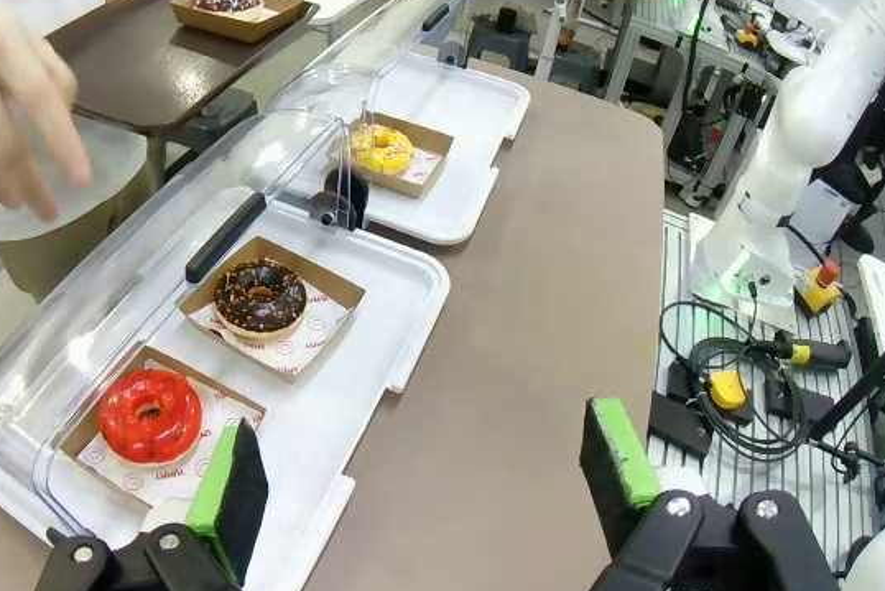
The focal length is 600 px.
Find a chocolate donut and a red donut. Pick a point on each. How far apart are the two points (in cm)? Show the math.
Chocolate donut: at (259, 297), depth ≈ 58.3 cm
Red donut: at (152, 409), depth ≈ 47.5 cm
Offset in the image plane ≈ 11.7 cm
Depth offset = 58.3 − 47.5 = 10.8 cm
Distance = √(offset in the image plane² + depth offset²) = √(11.7² + 10.8²) = 15.9 cm
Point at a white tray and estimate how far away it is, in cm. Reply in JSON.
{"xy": [316, 417], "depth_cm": 52.0}
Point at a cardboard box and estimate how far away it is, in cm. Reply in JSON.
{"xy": [291, 354], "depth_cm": 56.0}
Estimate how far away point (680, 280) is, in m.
0.94
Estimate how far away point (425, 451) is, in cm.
51.6
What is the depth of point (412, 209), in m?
0.74
